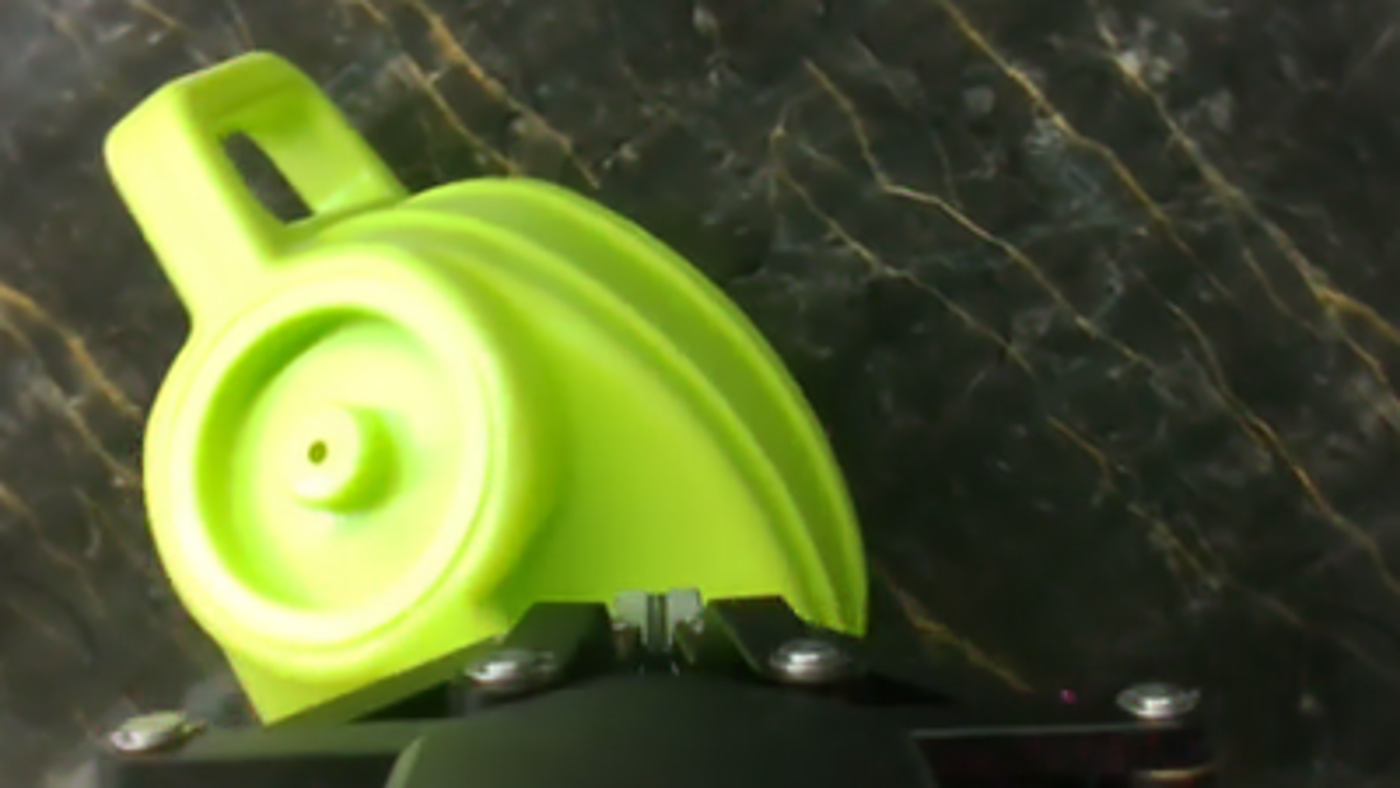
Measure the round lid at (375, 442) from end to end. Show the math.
Physical size ≈ 7.7 cm
Edges: (191, 605), (488, 344)
Size in pixels = √((488 − 191)² + (605 − 344)²) = 395 px
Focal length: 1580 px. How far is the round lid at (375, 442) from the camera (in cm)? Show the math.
Depth = focal length × physical size / size in pixels = 1580 × 7.7 / 395 = 30.8 cm
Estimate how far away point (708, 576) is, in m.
0.323
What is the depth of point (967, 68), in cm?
45.4
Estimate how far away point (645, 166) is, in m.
0.464
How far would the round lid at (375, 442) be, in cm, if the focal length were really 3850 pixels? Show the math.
Depth = focal length × physical size / size in pixels = 3850 × 7.7 / 395 = 75.1 cm
